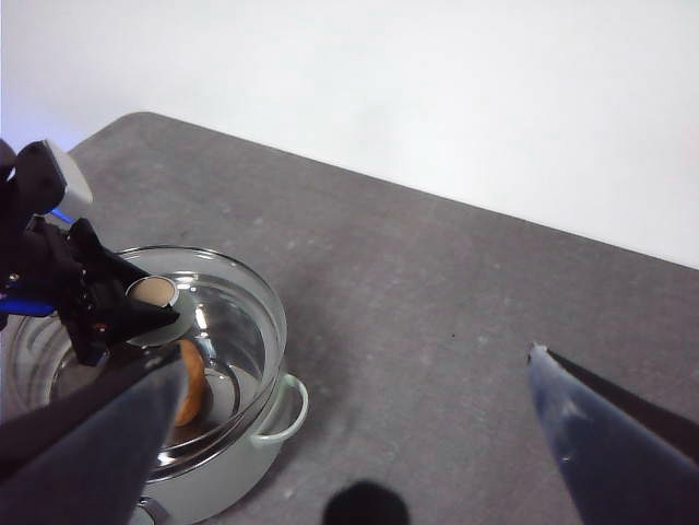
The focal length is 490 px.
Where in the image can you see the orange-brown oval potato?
(191,383)

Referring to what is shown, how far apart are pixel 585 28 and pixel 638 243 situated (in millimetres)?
355

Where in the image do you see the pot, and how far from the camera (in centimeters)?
(256,436), 45.0 centimeters

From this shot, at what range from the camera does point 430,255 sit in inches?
30.98

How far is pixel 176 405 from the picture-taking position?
0.391ft

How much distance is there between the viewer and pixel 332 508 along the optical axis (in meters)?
0.524

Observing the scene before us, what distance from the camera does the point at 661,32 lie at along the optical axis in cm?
60.1

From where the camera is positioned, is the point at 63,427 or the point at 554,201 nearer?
the point at 63,427

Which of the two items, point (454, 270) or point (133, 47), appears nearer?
point (454, 270)

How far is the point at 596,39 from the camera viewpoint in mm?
636

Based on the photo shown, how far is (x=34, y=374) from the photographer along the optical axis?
1.527ft

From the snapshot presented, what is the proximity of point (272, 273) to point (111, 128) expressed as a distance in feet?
1.759

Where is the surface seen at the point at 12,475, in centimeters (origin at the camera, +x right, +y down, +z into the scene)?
(-4.9, 3.1, 7.0)

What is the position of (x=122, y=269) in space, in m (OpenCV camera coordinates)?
(-0.208, 0.008, 0.438)

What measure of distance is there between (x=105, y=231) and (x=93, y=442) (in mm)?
800

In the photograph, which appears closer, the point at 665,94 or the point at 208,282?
the point at 208,282

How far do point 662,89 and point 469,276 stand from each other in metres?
0.353

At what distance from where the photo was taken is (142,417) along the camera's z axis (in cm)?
10.4

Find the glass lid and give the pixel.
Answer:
(225, 316)

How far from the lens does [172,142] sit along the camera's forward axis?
98.0 centimetres
